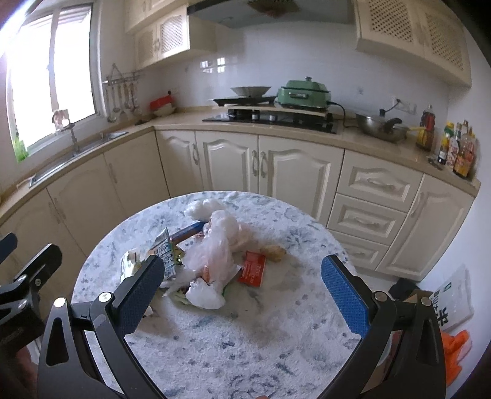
Let me check the distance from the green pot at pixel [306, 93] to the red packet at pixel [253, 269].
A) 0.405 m
B) 0.789 m
Answer:
B)
how wide the red packet is?
A) 0.063 m
B) 0.111 m
C) 0.020 m
D) 0.035 m
Answer:
D)
The blue-and-white patterned cloth at pixel [280, 338] is how far from the steel bowl at pixel [246, 90]?
A) 2.218 m
B) 1.112 m
Answer:
B)
Please tell me the depth of the steel bowl at pixel [246, 90] as seen from the camera.
A) 0.954 m
B) 0.681 m
C) 0.486 m
Answer:
A)
Report the depth value at the blue-and-white patterned cloth.
A) 0.301 m
B) 0.428 m
C) 0.149 m
D) 0.212 m
Answer:
D)
